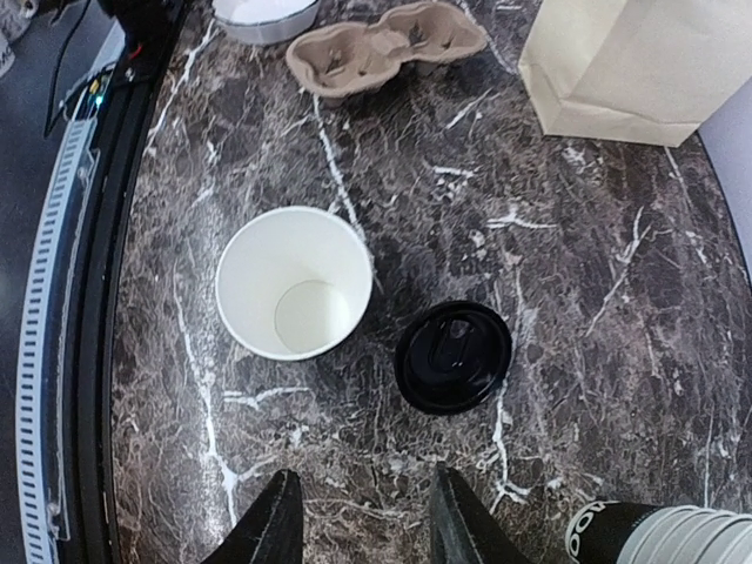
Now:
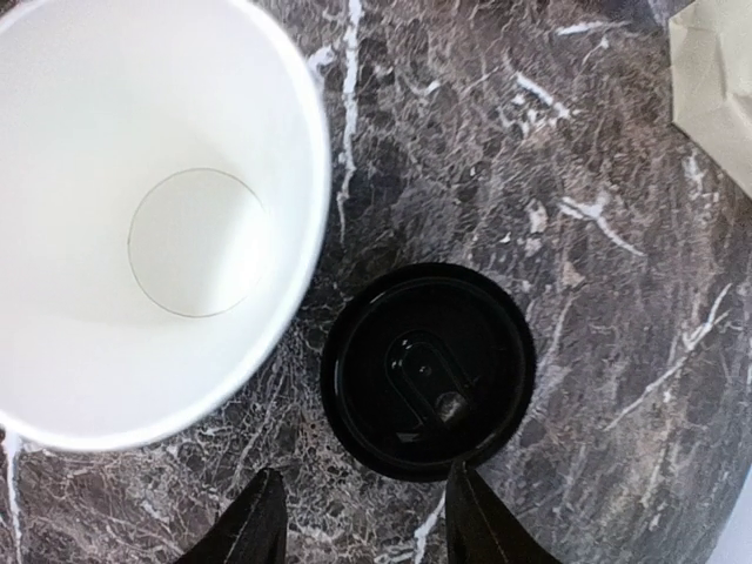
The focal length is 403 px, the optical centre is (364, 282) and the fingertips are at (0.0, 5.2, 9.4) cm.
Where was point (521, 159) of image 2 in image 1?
[455, 213]
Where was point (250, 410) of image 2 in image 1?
[371, 395]
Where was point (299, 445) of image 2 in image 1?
[403, 405]
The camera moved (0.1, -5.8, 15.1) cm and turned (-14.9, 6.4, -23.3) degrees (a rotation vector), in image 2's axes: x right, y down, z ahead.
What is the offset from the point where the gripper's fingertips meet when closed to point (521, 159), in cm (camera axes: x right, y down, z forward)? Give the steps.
Match in image 1: (455, 213)
Lens distortion: too large to triangulate
Estimated depth ≈ 18.6 cm
Right of the camera ≈ 7.9 cm
Down from the camera ≈ -6.2 cm
From the fingertips = (right, down, depth) - fingertips = (7.9, -6.2, 18.6) - (0.0, 5.2, 9.4) = (7.9, -11.4, 9.2) cm
Between the fingers? no
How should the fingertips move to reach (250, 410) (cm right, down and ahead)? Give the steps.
Match in image 1: (371, 395)
Lens distortion: small
With the camera's turn undone = (371, 395) rotated by (14.9, -6.4, 23.3) degrees = (304, 275)
Disparity in y = 275 - 410 = -135 px
Pixels from centre = 275 - 282 = -7 px
Depth = (focal length × move down - pixels from centre × move ahead) / disparity = (403 × (-5.8) - (-7) × 15.1) / (-135) = (-2337.4 - (-105.7)) / (-135) = -2231.7 / (-135) = 16.5 cm
Right of the camera ≈ -5.0 cm
Down from the camera ≈ 5.6 cm
From the fingertips = (right, down, depth) - fingertips = (-5.0, 5.6, 16.5) - (0.0, 5.2, 9.4) = (-5.0, 0.4, 7.1) cm
Between the fingers? no
